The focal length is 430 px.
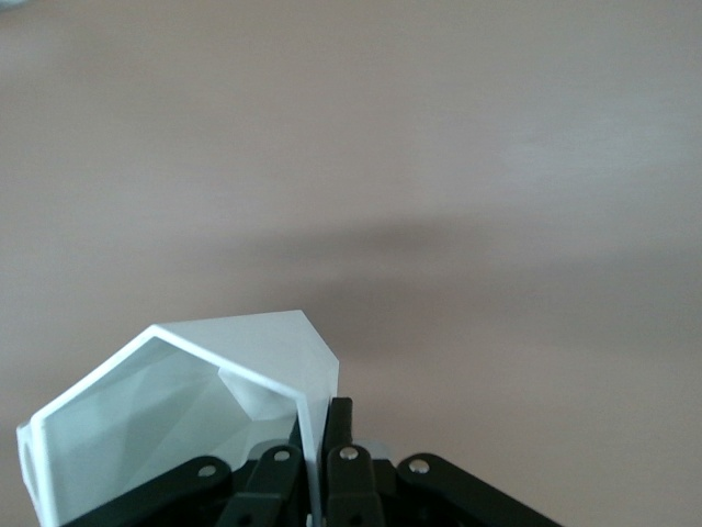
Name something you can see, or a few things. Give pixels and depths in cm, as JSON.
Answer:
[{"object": "cup", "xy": [188, 407], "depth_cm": 18.1}]

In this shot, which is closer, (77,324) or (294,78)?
(294,78)

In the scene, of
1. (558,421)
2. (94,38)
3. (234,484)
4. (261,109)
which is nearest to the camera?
(234,484)

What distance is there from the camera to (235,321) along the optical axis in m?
0.24

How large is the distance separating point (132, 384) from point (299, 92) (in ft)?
0.95

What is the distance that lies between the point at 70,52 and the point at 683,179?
575 millimetres

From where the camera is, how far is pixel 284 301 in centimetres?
41.2

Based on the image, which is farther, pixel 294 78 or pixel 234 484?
pixel 294 78

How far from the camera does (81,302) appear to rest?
0.49 metres

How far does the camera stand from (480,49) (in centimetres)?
32.5

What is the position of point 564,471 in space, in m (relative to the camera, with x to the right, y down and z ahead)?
(0.179, 0.176, 0.358)

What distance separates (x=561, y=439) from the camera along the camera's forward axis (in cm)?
35.5

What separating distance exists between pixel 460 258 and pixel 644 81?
180 millimetres

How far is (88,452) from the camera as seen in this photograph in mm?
147

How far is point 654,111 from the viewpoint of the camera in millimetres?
298

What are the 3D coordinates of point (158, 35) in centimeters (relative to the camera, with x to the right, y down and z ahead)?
(-18.9, -22.2, 40.7)

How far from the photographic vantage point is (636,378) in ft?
1.08

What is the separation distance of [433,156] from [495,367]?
0.18 m
